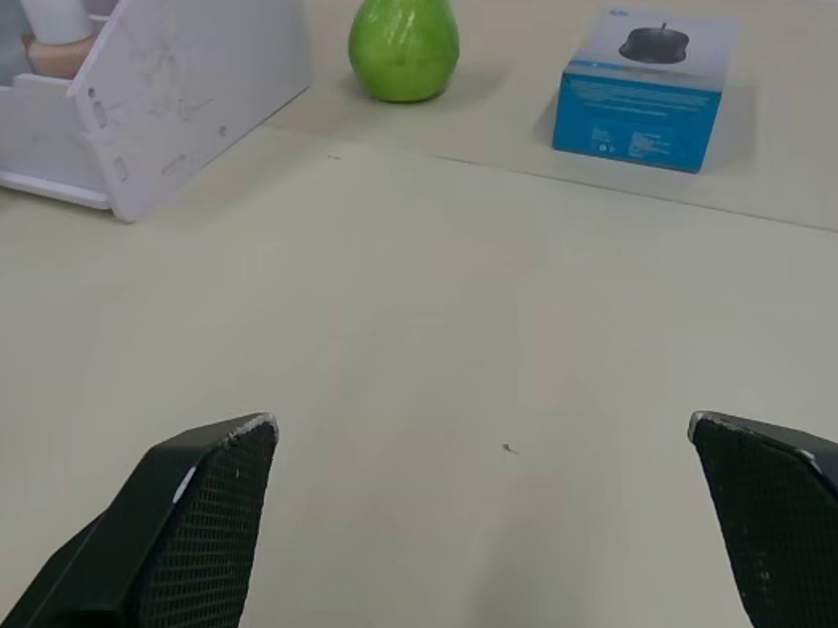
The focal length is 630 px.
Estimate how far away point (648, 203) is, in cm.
32.1
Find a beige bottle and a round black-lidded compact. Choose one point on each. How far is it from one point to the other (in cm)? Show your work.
Beige bottle: at (58, 48), depth ≈ 28.0 cm
Round black-lidded compact: at (648, 45), depth ≈ 34.8 cm
Gap across the image ≈ 29.1 cm
Depth gap = 34.8 - 28.0 = 6.8 cm
Total distance = √(gap across the image² + depth gap²) = √(29.1² + 6.8²) = 29.9 cm
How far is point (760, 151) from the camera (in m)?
0.36
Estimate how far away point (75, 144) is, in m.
0.29
